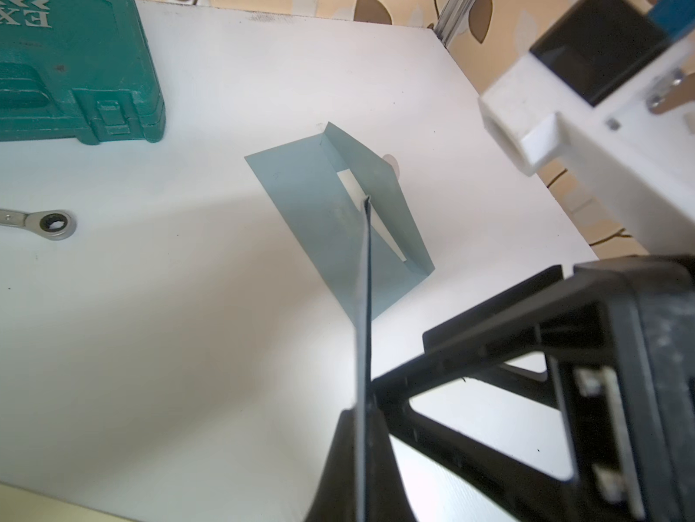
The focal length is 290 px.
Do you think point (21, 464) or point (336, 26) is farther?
point (336, 26)

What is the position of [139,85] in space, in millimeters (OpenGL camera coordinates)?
(-180, 142, -261)

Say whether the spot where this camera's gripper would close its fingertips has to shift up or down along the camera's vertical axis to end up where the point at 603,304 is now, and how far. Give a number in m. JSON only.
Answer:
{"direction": "up", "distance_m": 0.041}

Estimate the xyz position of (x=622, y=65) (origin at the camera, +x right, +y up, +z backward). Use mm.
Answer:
(91, 60, -92)

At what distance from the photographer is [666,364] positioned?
0.057 metres

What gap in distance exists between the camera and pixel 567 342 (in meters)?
0.072

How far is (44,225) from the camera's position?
0.240 m

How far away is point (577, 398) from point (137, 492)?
10.13 inches

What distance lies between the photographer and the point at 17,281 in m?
0.225

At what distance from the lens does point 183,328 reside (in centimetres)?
24.3

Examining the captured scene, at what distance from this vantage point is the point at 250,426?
0.228 metres

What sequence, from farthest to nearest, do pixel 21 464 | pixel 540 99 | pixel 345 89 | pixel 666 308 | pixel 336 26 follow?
1. pixel 336 26
2. pixel 345 89
3. pixel 21 464
4. pixel 540 99
5. pixel 666 308

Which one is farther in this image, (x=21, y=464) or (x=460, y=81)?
(x=460, y=81)

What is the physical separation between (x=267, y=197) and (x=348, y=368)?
0.606 feet

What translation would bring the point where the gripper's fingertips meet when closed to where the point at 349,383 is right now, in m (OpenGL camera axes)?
(-0.003, -0.053, -0.166)

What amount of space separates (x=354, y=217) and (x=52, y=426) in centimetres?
28.6

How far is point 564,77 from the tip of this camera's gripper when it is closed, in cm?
13.2

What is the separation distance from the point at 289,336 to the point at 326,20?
1.680 feet

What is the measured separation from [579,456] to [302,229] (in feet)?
0.904

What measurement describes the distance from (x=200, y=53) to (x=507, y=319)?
0.458 metres

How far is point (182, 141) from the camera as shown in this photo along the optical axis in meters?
0.314

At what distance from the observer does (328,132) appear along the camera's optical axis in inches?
14.69

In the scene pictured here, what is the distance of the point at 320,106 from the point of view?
1.328 feet

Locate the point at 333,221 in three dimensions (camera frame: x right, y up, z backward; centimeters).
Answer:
(-1.4, 4.1, -32.9)

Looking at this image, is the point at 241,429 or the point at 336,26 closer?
the point at 241,429

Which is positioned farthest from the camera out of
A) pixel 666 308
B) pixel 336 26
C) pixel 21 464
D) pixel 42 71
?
pixel 336 26

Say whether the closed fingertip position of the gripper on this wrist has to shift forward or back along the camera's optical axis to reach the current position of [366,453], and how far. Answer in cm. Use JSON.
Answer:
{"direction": "back", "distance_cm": 2.1}
